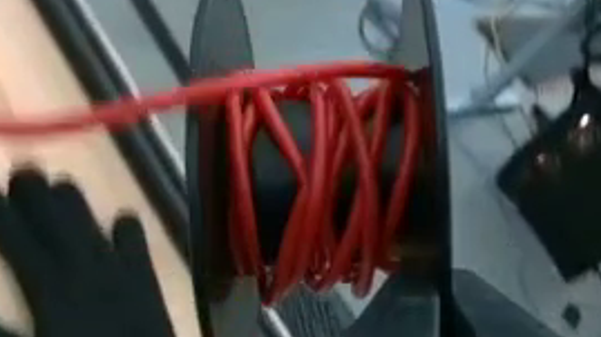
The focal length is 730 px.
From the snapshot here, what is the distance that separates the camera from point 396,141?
0.118m

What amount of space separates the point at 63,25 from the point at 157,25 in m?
1.466

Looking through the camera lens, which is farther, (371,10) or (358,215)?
(371,10)

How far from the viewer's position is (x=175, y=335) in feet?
1.283

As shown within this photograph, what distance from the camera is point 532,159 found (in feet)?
7.771

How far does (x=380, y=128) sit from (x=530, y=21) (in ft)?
12.388

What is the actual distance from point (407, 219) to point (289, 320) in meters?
0.360

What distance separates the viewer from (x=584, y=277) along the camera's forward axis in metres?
2.369

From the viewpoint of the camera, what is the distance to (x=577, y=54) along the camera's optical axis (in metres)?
2.483

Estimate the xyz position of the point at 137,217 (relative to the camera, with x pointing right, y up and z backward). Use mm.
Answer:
(-94, -29, -435)

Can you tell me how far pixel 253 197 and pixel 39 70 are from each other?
400 millimetres

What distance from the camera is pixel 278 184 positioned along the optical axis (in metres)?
0.118

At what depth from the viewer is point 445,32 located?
3023 millimetres

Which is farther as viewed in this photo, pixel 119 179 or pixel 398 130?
pixel 119 179

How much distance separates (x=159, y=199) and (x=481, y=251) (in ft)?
5.900

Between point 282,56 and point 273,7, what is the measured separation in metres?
0.231

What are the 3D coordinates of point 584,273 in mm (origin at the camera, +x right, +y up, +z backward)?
(937, -346, -2305)

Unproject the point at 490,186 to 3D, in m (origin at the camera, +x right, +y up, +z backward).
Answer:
(0.647, -0.060, -2.405)

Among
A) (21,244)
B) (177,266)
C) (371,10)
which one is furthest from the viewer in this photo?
(371,10)

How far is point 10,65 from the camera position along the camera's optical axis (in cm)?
46.6

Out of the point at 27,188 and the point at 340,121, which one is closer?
the point at 340,121

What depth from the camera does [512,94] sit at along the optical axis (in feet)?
9.748

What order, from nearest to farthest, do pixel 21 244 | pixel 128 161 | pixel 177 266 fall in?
1. pixel 21 244
2. pixel 177 266
3. pixel 128 161
